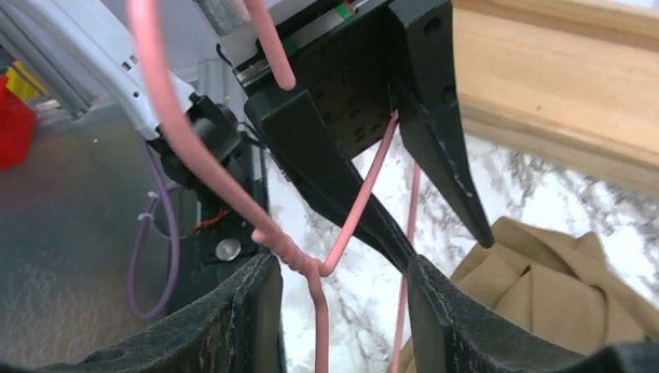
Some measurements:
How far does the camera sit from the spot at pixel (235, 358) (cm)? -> Around 9.6 centimeters.
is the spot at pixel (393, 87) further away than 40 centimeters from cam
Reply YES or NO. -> NO.
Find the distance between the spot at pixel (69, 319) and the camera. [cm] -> Depth: 55.9 centimeters.
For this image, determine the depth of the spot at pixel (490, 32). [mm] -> I'd say 668 millimeters.
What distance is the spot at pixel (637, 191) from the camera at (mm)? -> Looks like 475 millimeters.
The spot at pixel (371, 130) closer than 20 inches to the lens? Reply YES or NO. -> YES.
